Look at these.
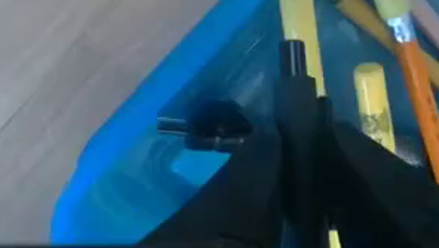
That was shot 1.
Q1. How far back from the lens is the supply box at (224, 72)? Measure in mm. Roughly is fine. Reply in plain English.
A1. Relative to the camera, the supply box at (224, 72) sits at a depth of 153 millimetres.

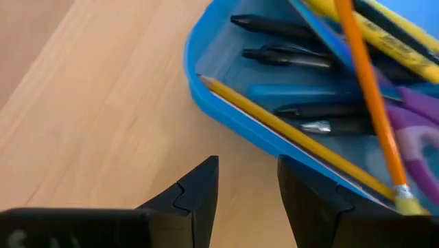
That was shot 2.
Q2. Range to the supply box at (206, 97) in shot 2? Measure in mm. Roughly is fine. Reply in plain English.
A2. The supply box at (206, 97) in shot 2 sits 121 millimetres from the camera.

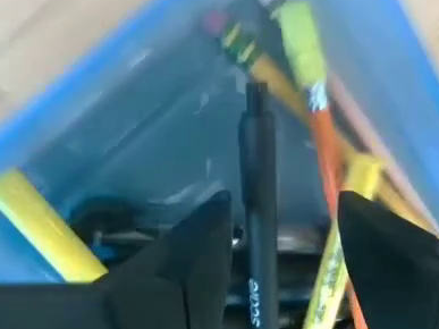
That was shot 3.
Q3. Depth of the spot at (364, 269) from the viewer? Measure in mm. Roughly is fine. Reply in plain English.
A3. The distance from the camera to the spot at (364, 269) is 87 millimetres.

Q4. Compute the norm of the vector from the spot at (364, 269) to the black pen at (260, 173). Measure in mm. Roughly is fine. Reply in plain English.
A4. Taking depth into account, the spot at (364, 269) and the black pen at (260, 173) are 43 millimetres apart.

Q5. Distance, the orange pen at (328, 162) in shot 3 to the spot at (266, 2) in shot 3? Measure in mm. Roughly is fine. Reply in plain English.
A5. The distance from the orange pen at (328, 162) in shot 3 to the spot at (266, 2) in shot 3 is 56 millimetres.

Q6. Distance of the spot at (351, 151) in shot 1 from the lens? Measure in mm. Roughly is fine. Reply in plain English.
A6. The camera is separated from the spot at (351, 151) in shot 1 by 88 millimetres.

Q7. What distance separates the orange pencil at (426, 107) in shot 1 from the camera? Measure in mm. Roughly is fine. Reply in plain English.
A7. The z-distance from the camera to the orange pencil at (426, 107) in shot 1 is 145 millimetres.

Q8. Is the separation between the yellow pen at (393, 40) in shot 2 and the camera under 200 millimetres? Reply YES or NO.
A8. YES

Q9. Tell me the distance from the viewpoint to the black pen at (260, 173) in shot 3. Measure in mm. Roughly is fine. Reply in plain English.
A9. The black pen at (260, 173) in shot 3 lies at roughly 116 millimetres from the camera.

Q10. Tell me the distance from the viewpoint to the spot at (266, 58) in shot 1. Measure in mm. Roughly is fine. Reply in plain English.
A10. Seen from the camera, the spot at (266, 58) in shot 1 lies at a depth of 154 millimetres.

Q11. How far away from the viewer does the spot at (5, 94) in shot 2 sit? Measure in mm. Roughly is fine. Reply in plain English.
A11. The camera is separated from the spot at (5, 94) in shot 2 by 122 millimetres.

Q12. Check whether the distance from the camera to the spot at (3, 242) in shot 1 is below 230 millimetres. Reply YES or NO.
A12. YES

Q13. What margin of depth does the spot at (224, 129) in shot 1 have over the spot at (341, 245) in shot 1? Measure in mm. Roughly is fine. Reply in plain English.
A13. The difference in camera distance, the spot at (224, 129) in shot 1 minus the spot at (341, 245) in shot 1, is 65 millimetres.

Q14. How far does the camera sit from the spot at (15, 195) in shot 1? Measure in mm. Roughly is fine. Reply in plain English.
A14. The distance from the camera to the spot at (15, 195) in shot 1 is 155 millimetres.

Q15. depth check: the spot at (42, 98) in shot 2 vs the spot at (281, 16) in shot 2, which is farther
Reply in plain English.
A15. Of the spot at (42, 98) in shot 2 and the spot at (281, 16) in shot 2, the one with the larger depth is the spot at (281, 16) in shot 2.

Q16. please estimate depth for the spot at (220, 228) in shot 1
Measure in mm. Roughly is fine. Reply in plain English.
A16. Seen from the camera, the spot at (220, 228) in shot 1 lies at a depth of 63 millimetres.

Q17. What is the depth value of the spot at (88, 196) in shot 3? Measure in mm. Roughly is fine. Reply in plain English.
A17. Measured from the camera, the spot at (88, 196) in shot 3 is 122 millimetres away.

